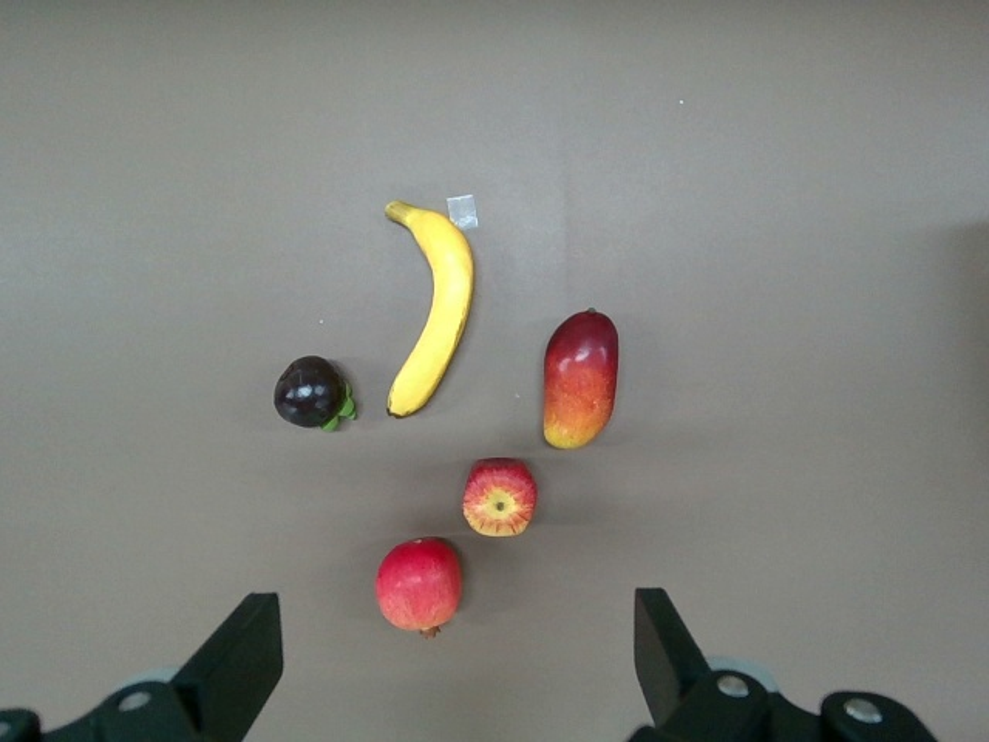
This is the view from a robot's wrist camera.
Would the apple seen at x=501, y=498 remain out ahead of the end effector after it moves 30 inches forward? No.
Quick one: is the apple seen at x=501, y=498 leftward of the tool tip? No.
